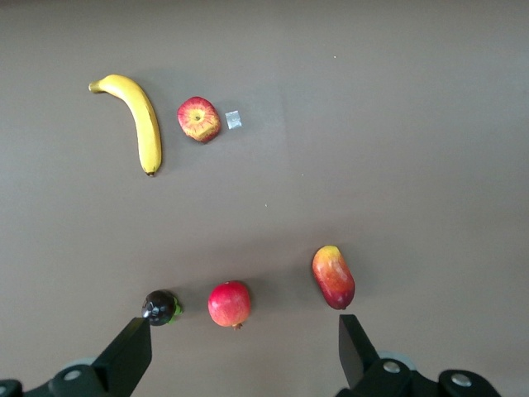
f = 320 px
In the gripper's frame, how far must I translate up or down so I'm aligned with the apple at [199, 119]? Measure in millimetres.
166 millimetres up
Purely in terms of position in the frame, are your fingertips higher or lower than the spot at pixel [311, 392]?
higher
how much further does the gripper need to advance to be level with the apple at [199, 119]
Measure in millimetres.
383 millimetres
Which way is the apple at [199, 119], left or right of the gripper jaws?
left
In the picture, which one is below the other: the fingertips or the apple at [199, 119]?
the fingertips
